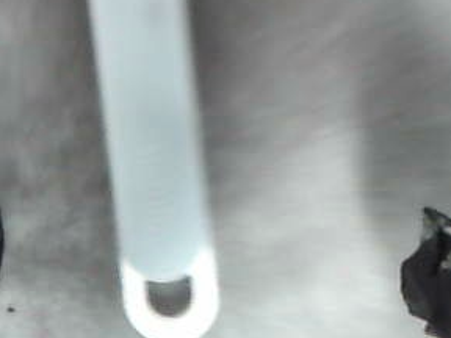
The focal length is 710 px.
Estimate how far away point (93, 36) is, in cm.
15.5
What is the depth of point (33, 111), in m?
0.153
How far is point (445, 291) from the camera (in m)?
0.120
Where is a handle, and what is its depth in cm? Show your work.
Location: (135, 27)
Opposite edges: (92, 33), (188, 21)
Span in the image = sqrt((188 - 92)^2 + (33 - 21)^2) = 97 px
True span ≈ 2.1 cm
Depth = focal length * true span / span in the image = 710 * 2.1 / 97 = 15.4 cm
